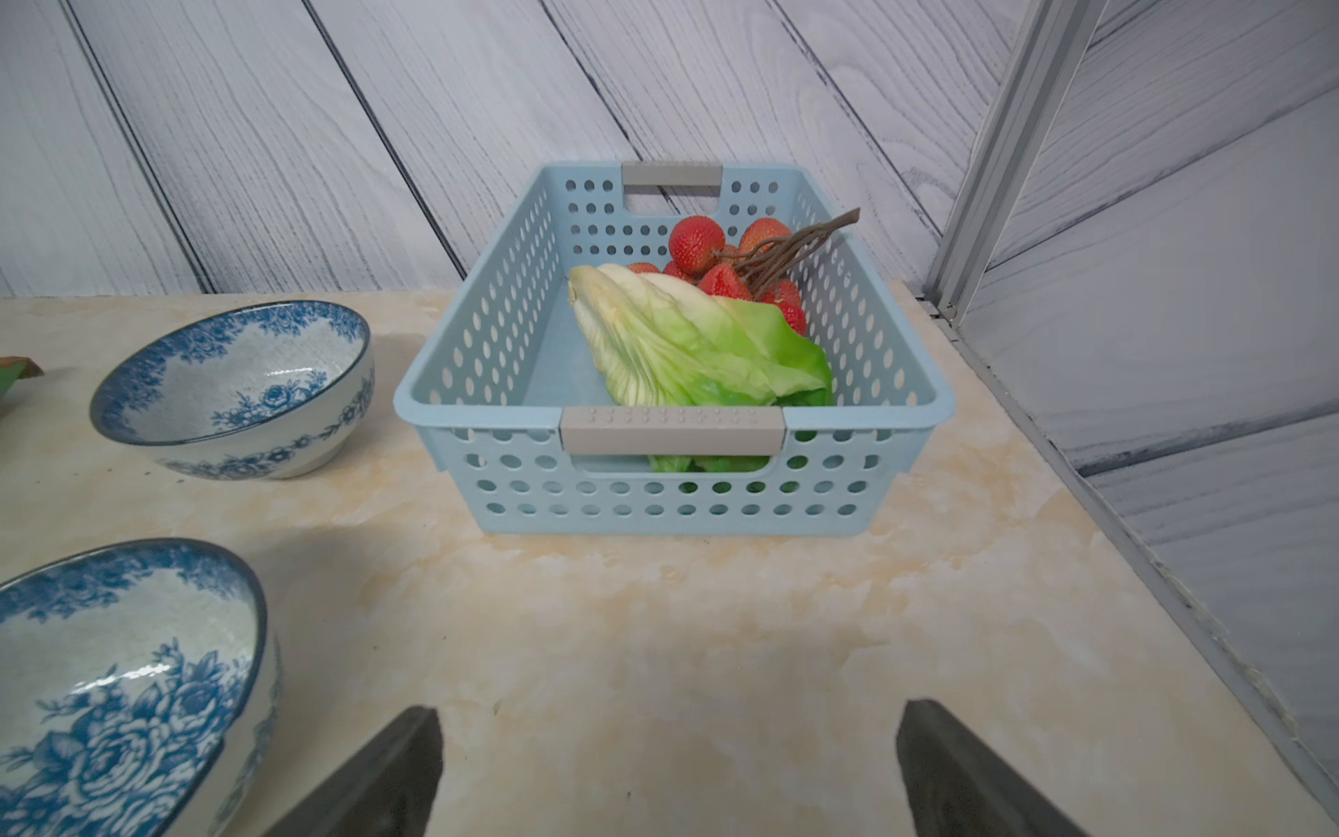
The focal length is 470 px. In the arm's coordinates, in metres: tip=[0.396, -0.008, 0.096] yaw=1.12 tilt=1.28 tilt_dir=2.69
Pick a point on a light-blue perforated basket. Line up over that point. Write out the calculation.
Light-blue perforated basket: pixel (674, 500)
Going straight down, the gripper lands at: (666, 805)
Error right in the picture ≈ 0.003 m
Error up in the picture ≈ 0.095 m
Picture right, in the arm's axes = (cos(yaw), sin(yaw)) = (cos(1.12), sin(1.12)) = (0.436, 0.900)
Picture up, in the arm's axes = (-sin(yaw), cos(yaw)) = (-0.900, 0.436)
Move = error right · picture right + error up · picture up = 0.003 · (0.436, 0.900) + 0.095 · (-0.900, 0.436) = (-0.084, 0.044) m
Goal = tip + move = (0.396, -0.008) + (-0.084, 0.044) = (0.312, 0.036) m
Length of the move = √((-0.084)² + 0.044²) = 0.095 m
Lined up before moving (within 0.02 m)? 0.095 ≥ 0.02, so no
